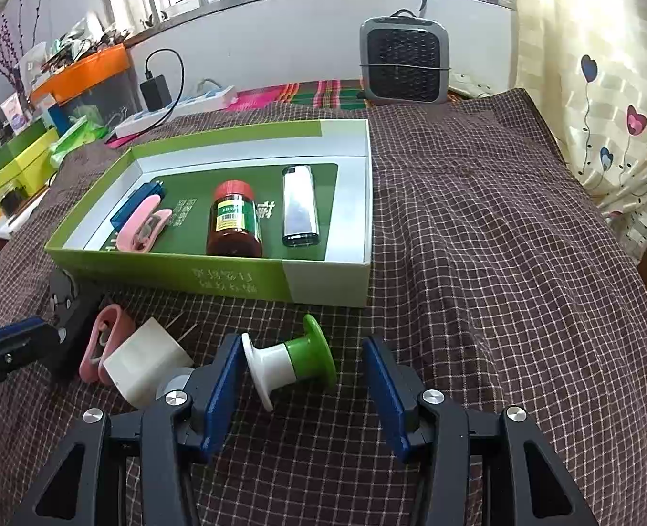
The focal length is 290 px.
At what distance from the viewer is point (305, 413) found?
0.374 ft

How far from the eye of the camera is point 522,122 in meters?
0.27

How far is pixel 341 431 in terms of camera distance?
0.11 meters

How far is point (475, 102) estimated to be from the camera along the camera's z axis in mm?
309

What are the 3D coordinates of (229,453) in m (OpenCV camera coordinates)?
(-0.038, 0.080, 0.100)

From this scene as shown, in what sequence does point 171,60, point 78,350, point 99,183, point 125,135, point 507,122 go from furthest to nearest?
1. point 171,60
2. point 125,135
3. point 507,122
4. point 99,183
5. point 78,350

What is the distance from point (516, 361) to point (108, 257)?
0.23 m

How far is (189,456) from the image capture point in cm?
5.9

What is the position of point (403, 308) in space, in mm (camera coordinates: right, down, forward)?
(41, 23, 143)

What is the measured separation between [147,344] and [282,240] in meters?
0.10

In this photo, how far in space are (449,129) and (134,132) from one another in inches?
20.99

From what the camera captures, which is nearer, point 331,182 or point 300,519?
point 300,519

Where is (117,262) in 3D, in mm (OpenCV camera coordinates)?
(-122, -1, 144)

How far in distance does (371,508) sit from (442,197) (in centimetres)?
20.0

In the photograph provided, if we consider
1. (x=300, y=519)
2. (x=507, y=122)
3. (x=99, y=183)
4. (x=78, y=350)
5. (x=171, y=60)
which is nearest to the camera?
(x=300, y=519)

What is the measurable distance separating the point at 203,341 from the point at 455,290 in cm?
12.8

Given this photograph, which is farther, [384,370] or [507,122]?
[507,122]

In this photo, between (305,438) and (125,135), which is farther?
(125,135)

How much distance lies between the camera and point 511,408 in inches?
2.63

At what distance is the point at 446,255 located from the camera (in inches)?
5.73

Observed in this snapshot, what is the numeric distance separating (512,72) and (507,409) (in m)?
0.60

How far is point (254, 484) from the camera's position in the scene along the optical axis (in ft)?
0.30

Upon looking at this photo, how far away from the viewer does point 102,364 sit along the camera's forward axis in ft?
0.38
